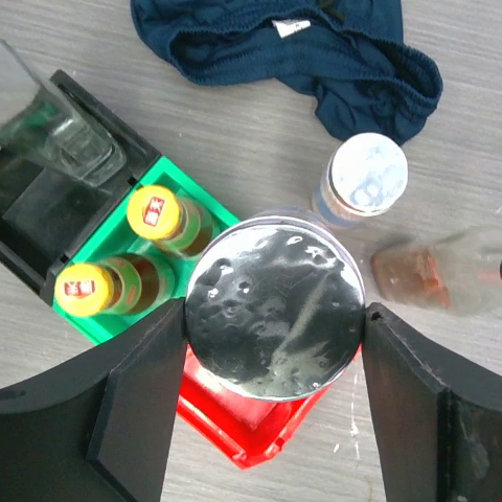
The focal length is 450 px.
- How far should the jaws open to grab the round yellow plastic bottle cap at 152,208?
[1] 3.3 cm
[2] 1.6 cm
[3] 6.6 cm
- 1
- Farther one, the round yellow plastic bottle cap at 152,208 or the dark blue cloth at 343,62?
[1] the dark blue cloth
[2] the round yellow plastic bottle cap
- 1
